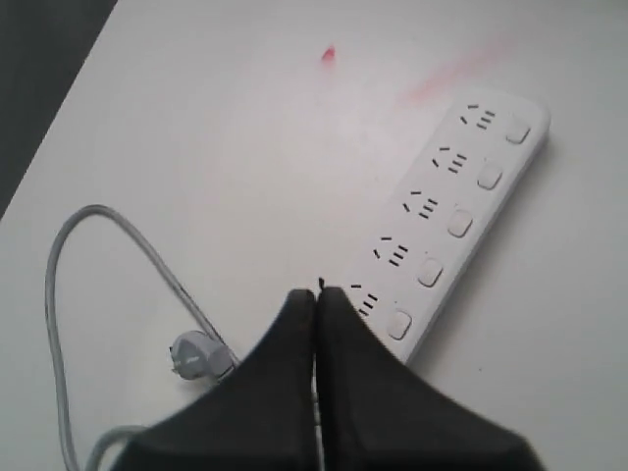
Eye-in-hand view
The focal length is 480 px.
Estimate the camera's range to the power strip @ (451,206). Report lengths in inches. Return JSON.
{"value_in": 13.6}
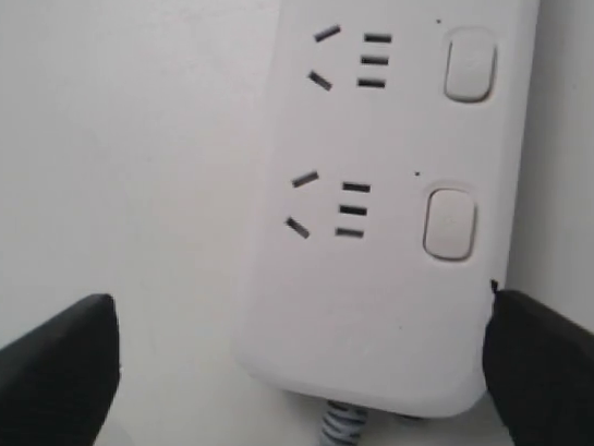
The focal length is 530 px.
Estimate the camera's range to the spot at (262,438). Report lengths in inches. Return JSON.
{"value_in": 6.8}
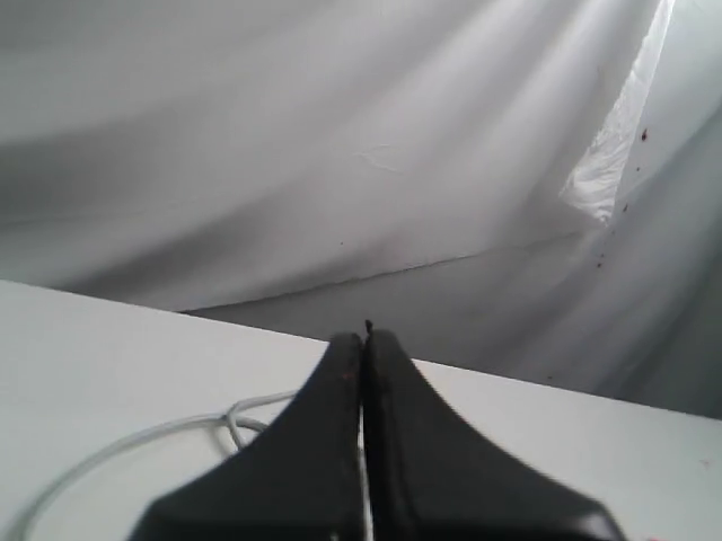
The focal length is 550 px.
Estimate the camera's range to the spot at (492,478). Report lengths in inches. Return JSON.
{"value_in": 2.5}
